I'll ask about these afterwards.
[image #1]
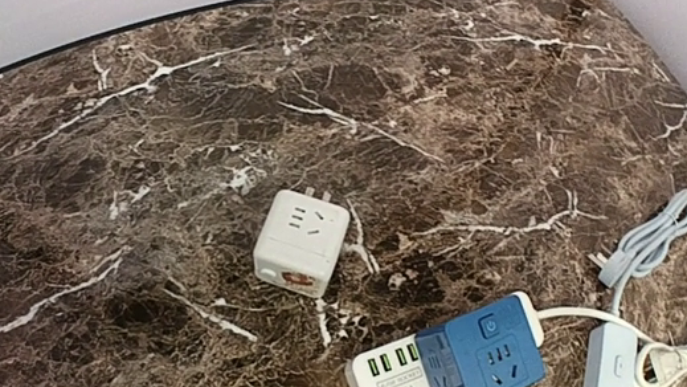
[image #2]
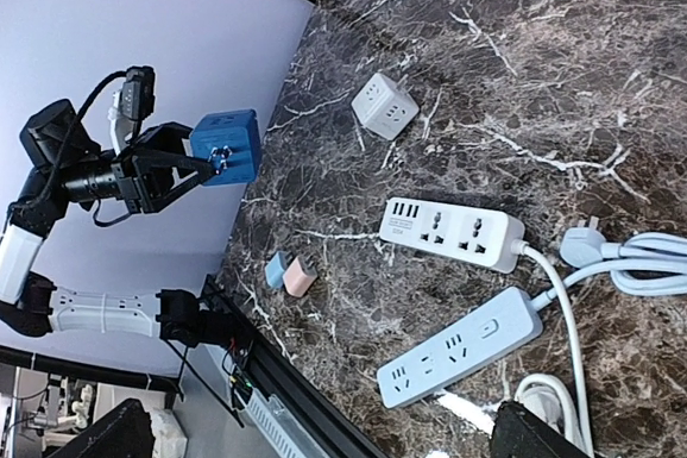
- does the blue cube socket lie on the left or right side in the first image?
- Right.
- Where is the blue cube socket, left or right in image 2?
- Left.
